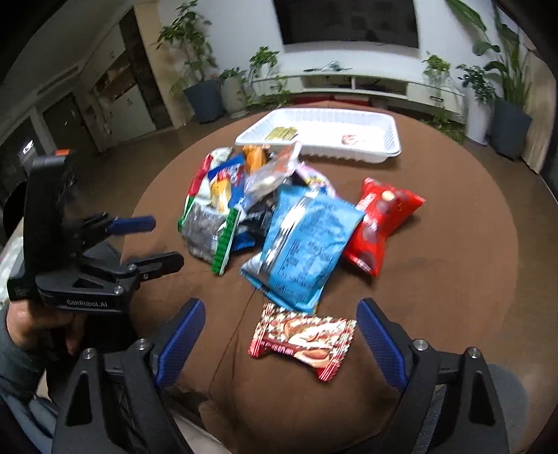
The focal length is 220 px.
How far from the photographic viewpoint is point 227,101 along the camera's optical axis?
6.611 feet

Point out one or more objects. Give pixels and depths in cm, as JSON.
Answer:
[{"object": "tray", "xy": [392, 138], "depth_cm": 29.3}, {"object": "chocolate packet", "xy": [302, 335], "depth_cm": 15.3}]

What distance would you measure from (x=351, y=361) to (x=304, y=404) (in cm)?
5.0

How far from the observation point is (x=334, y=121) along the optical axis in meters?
0.430

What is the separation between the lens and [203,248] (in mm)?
230

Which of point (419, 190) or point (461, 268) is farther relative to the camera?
point (419, 190)

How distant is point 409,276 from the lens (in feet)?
0.582

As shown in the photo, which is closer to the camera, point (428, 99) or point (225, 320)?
point (225, 320)

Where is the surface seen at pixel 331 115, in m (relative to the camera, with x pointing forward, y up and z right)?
(0.424, 0.292, 0.119)

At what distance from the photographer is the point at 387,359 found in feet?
0.238

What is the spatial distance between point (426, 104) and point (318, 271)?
2.109 m

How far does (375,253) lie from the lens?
0.182 metres

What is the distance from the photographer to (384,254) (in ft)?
0.646

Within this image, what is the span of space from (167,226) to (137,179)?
80.95 inches

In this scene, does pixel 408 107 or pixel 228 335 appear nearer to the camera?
pixel 228 335

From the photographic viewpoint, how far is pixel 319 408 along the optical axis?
0.407 feet

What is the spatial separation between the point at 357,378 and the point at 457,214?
23.4 cm

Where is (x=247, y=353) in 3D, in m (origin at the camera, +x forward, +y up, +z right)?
(0.160, -0.094, -0.028)
